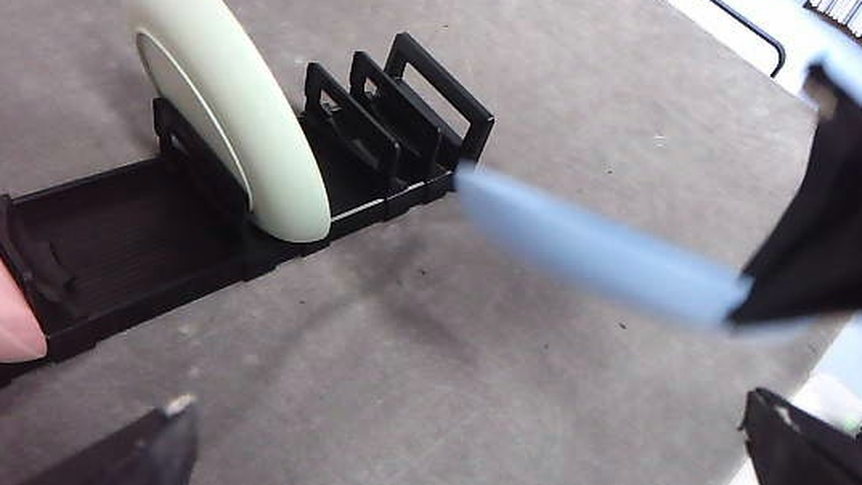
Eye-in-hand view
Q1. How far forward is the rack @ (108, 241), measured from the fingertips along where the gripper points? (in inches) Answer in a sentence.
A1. Counting only the direction the gripper points, the rack @ (108, 241) is ahead of the jaw tips by 13.6 in.

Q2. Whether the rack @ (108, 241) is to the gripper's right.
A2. No

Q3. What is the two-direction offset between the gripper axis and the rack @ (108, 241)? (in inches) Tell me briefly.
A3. Go 9.5 in left and 3.9 in down.

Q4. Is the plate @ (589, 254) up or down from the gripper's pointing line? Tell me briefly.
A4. You'd move down.

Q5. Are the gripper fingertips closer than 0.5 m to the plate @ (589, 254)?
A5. Yes

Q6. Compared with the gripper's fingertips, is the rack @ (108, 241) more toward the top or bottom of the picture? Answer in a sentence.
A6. The rack @ (108, 241) is nearer the top of the picture than the gripper's fingertips.

